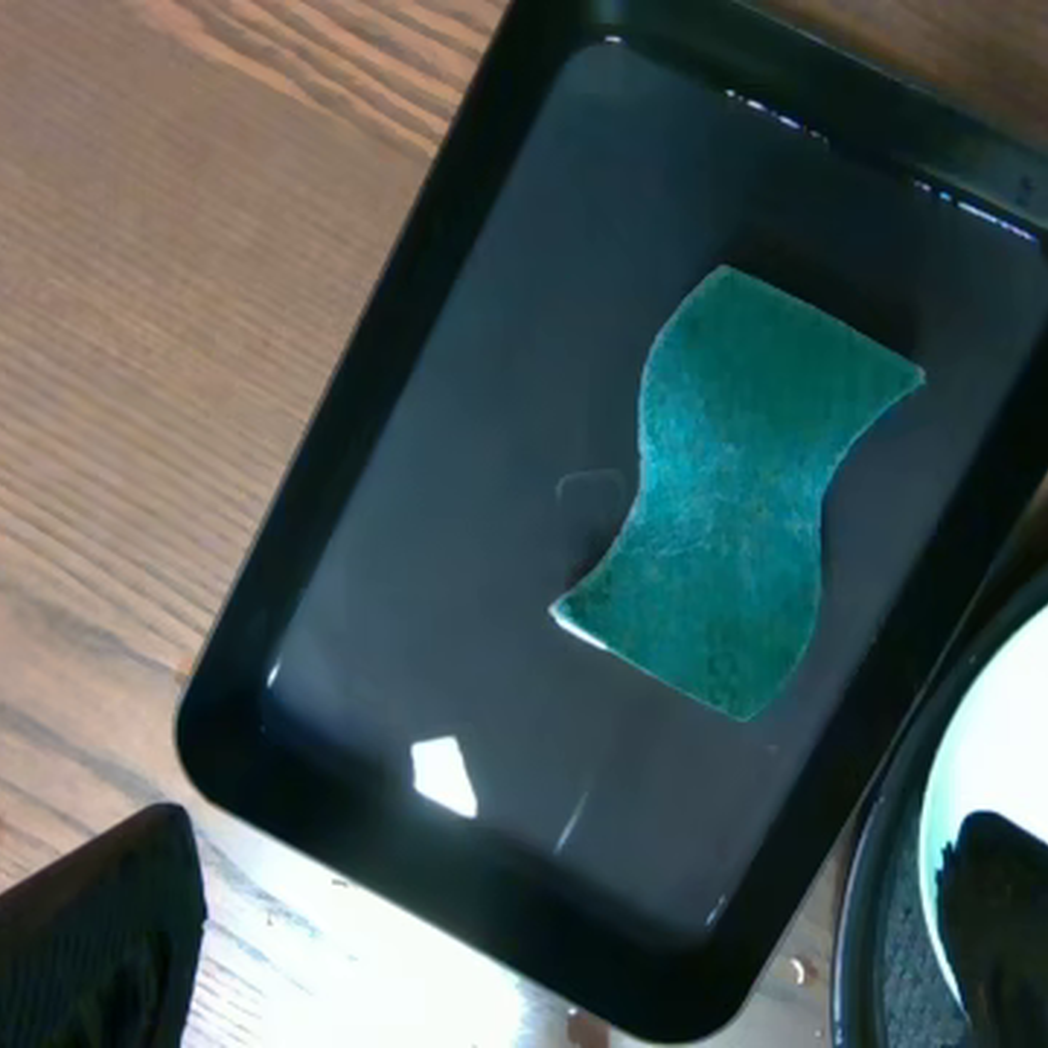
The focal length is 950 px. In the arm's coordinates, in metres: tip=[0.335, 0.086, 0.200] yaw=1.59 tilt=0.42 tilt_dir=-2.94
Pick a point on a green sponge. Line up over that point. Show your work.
Green sponge: at (769, 382)
Going straight down, the gripper lands at: (618, 614)
Error right in the picture ≈ 0.042 m
Error up in the picture ≈ 0.067 m
Picture right, in the arm's axes = (cos(yaw), sin(yaw)) = (cos(1.59), sin(1.59)) = (-0.019, 1.000)
Picture up, in the arm's axes = (-sin(yaw), cos(yaw)) = (-1.000, -0.019)
Move = error right · picture right + error up · picture up = 0.042 · (-0.019, 1.000) + 0.067 · (-1.000, -0.019) = (-0.068, 0.041) m
Goal = tip + move = (0.335, 0.086) + (-0.068, 0.041) = (0.267, 0.127) m
Distance to move = √((-0.068)² + 0.041²) = 0.079 m
Lined up to begin with (within 0.02 m)? 0.079 ≥ 0.02, so no
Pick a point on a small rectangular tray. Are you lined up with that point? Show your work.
Small rectangular tray: at (676, 144)
Going straight down, the gripper lands at: (618, 614)
Error right in the picture ≈ 0.016 m
Error up in the picture ≈ 0.144 m
Picture right, in the arm's axes = (cos(yaw), sin(yaw)) = (cos(1.59), sin(1.59)) = (-0.019, 1.000)
Picture up, in the arm's axes = (-sin(yaw), cos(yaw)) = (-1.000, -0.019)
Move = error right · picture right + error up · picture up = 0.016 · (-0.019, 1.000) + 0.144 · (-1.000, -0.019) = (-0.144, 0.013) m
Goal = tip + move = (0.335, 0.086) + (-0.144, 0.013) = (0.191, 0.099) m
Distance to move = √((-0.144)² + 0.013²) = 0.145 m
Lined up (within 0.02 m)? 0.145 ≥ 0.02, so no
